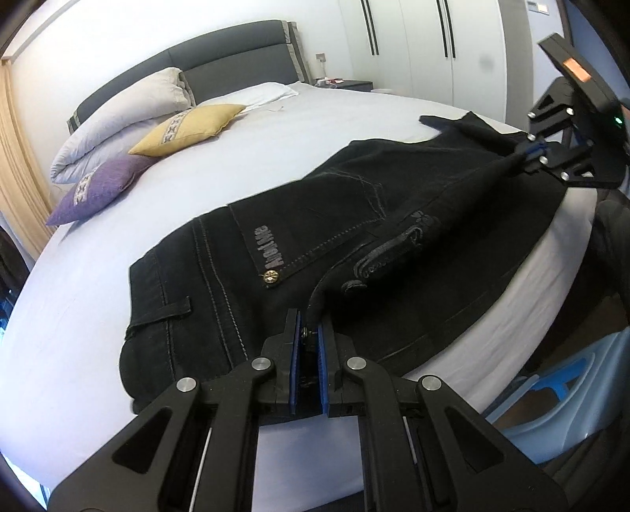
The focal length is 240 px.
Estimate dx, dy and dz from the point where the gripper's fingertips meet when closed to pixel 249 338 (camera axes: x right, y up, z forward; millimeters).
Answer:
(-39, -18, 20)

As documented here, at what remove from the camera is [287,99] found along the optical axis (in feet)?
4.03

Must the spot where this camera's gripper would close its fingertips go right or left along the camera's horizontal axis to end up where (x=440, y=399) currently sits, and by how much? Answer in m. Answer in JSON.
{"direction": "right", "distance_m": 0.040}

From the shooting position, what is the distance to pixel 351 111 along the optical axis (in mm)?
675

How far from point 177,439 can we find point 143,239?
1.246 ft

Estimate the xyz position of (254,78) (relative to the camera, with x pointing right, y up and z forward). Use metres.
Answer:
(-0.495, 1.643, 1.766)

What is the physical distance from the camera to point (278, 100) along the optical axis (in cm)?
127.0

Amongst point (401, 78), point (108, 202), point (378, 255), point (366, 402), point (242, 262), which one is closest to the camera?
point (366, 402)

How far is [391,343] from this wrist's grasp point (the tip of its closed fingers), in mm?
53

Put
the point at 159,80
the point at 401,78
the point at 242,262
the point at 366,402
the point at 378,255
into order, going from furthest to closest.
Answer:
1. the point at 401,78
2. the point at 159,80
3. the point at 242,262
4. the point at 378,255
5. the point at 366,402

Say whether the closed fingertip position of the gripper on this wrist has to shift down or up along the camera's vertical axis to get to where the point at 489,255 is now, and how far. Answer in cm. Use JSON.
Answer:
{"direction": "up", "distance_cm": 3.7}

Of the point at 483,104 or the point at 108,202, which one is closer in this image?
the point at 108,202

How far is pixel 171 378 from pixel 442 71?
2316 mm

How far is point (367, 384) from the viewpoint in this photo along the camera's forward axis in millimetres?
68

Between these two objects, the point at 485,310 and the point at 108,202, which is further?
the point at 108,202

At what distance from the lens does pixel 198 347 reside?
15.3 cm

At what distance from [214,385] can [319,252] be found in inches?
5.18

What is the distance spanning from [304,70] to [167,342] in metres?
2.62

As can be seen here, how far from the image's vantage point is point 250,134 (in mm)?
657

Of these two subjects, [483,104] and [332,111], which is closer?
[332,111]

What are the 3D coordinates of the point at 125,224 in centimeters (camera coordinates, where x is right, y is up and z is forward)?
(-38.5, 6.9, 40.3)

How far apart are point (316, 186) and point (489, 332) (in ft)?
0.67

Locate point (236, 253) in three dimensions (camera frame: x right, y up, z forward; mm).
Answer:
(-62, 4, 204)

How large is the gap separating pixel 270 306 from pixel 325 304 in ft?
0.18

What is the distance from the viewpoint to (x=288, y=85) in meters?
1.78

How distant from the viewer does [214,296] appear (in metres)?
0.18

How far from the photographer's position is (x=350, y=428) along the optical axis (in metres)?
0.12
